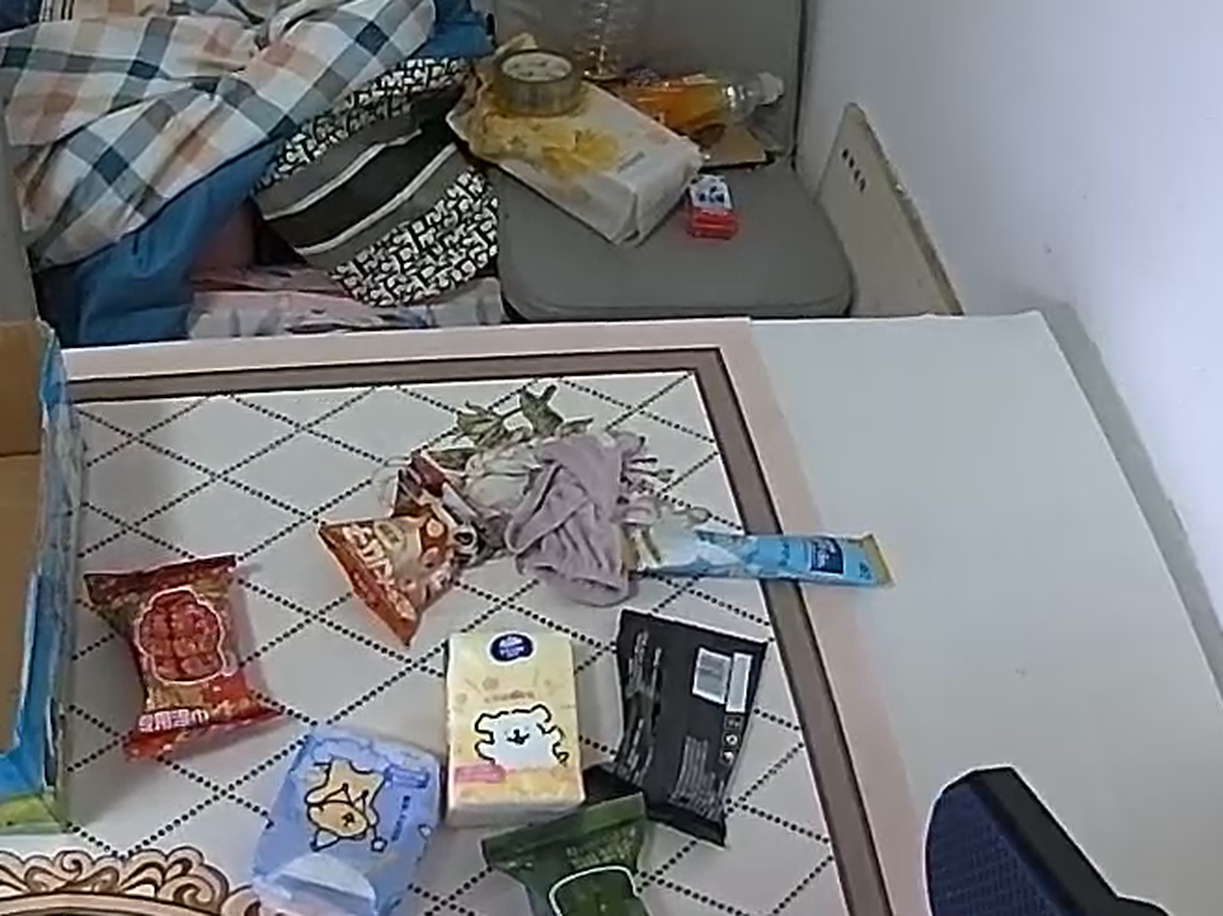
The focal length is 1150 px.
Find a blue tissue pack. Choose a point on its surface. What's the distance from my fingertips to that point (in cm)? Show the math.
Where the fingertips would meet: pixel (453, 762), depth ≈ 12.9 cm
Blue tissue pack: pixel (341, 833), depth ≈ 51.1 cm
Forward = object depth - fingertip depth = 51.1 - 12.9 = 38.2 cm
Right of the fingertips ≈ -4.8 cm
Down from the fingertips ≈ 14.3 cm
Total distance = √(forward² + right² + down²) = √(38.2² + (-4.8)² + 14.3²) = 41.1 cm
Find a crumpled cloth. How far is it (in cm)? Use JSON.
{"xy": [579, 516], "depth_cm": 62.3}
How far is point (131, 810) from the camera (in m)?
0.53
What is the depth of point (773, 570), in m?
0.62
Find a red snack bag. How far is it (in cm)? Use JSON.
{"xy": [183, 656], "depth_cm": 56.0}
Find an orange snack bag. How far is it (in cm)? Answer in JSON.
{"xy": [393, 572], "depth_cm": 58.5}
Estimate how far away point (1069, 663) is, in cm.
60.8
